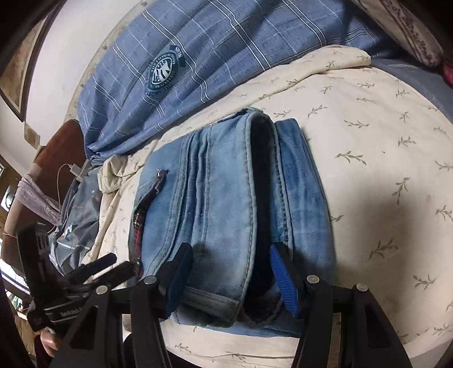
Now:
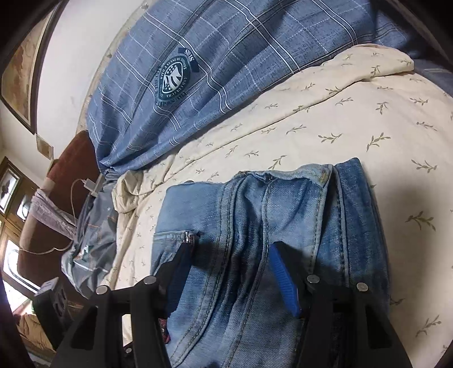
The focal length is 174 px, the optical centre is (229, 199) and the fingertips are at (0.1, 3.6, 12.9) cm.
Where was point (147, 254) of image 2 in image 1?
[128, 222]
